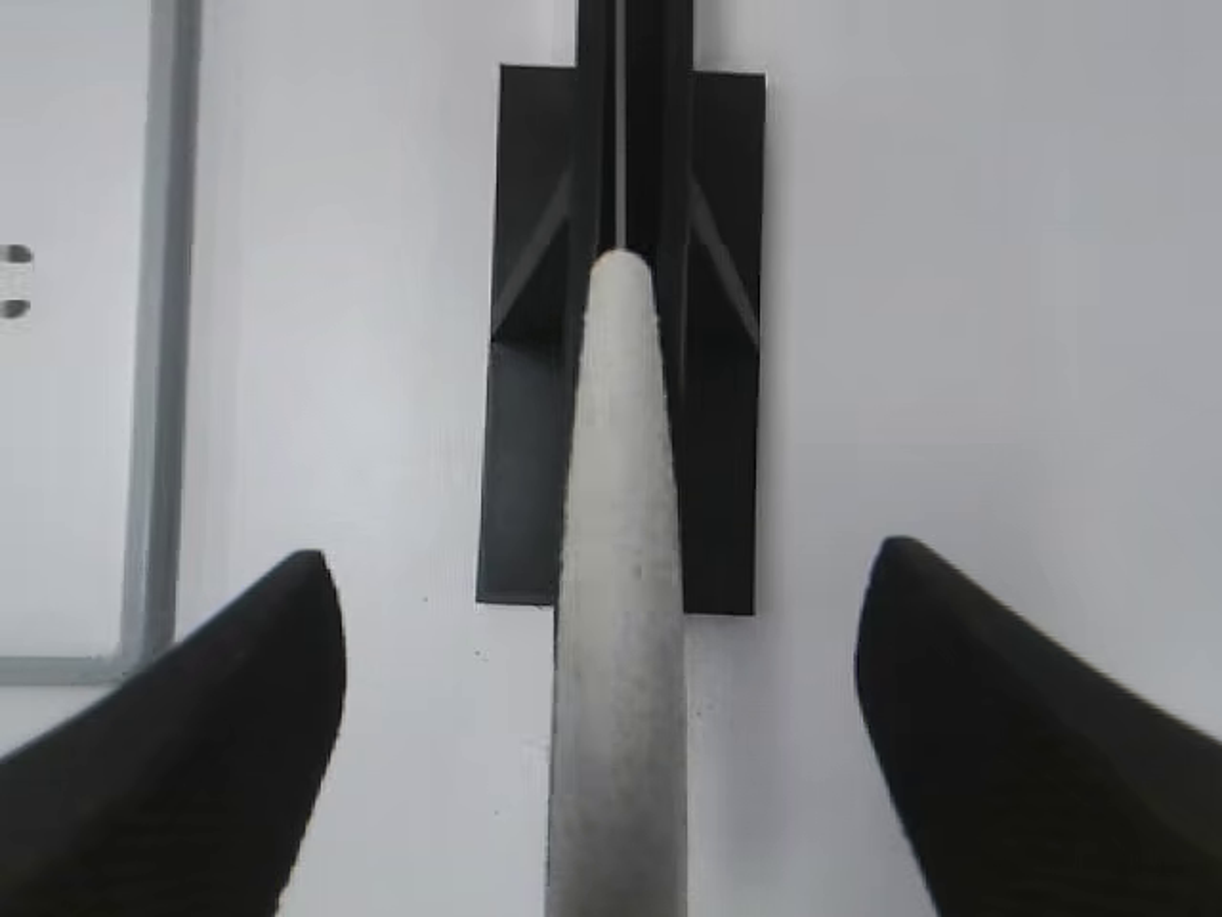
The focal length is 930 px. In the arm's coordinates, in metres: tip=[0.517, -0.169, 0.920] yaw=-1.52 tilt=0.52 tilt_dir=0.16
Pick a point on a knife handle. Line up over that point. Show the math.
Knife handle: pixel (615, 612)
Going straight down, the gripper lands at: (608, 612)
Offset right in the image ≈ 0.001 m
Offset up in the image ≈ 0.000 m
Image right, in the arm's axes = (cos(yaw), sin(yaw)) = (cos(-1.52), sin(-1.52)) = (0.051, -0.999)
Image up, in the arm's axes = (-sin(yaw), cos(yaw)) = (0.999, 0.051)
Move = offset right × image right + offset up × image up = 0.001 × (0.051, -0.999) + 0.000 × (0.999, 0.051) = (0.000, -0.001) m
New position = tip + move = (0.517, -0.169) + (0.000, -0.001) = (0.517, -0.170) m
Length of the move = √(0.000² + (-0.001)²) = 0.001 m
Lined up to begin with (within 0.02 m)? 0.001 < 0.02, so yes
